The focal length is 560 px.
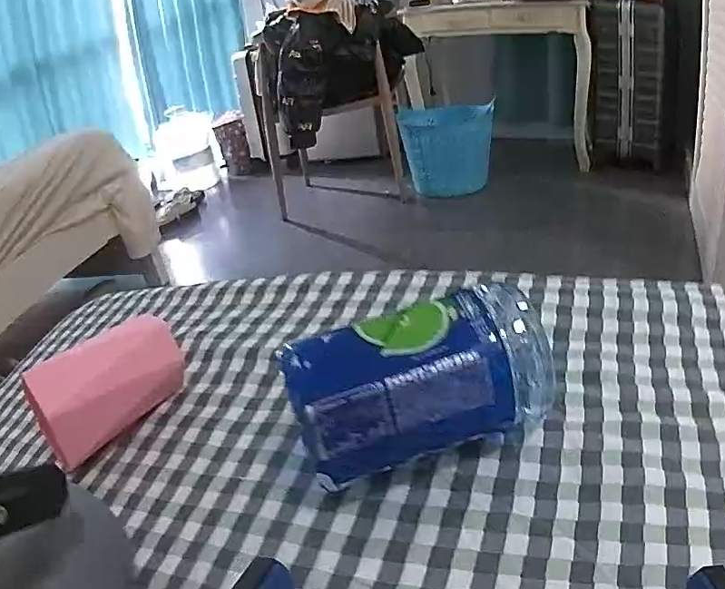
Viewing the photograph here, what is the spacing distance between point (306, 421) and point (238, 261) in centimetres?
173.1

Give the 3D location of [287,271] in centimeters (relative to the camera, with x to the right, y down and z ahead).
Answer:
(-23.3, -7.4, 172.4)

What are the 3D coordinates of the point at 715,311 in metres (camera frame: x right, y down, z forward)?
(0.219, 0.003, 0.303)

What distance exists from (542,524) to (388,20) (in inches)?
72.96

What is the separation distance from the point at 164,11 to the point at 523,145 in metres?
2.485

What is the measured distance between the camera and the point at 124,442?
1.029 ft

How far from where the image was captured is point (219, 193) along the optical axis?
2723mm

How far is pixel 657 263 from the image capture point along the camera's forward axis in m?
1.407

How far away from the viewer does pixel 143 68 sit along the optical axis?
133.69 inches

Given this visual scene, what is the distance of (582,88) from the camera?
1.977 meters

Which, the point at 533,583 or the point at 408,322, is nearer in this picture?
the point at 533,583

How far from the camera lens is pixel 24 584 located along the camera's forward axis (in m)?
0.157

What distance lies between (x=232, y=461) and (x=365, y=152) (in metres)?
2.442

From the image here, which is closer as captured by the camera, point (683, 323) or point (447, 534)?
point (447, 534)

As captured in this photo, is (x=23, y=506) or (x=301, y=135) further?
(x=301, y=135)

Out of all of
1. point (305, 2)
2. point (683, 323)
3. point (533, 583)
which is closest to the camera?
point (533, 583)

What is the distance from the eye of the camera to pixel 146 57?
3.375m

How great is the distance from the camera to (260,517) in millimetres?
242

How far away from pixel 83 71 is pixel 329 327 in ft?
11.673

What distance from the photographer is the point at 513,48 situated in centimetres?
234.9

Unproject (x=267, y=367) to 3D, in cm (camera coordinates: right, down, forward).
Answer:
(-6.0, 4.3, 34.5)

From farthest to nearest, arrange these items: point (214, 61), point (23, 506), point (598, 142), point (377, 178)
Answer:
point (214, 61) > point (377, 178) > point (598, 142) > point (23, 506)

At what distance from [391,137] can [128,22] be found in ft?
8.280
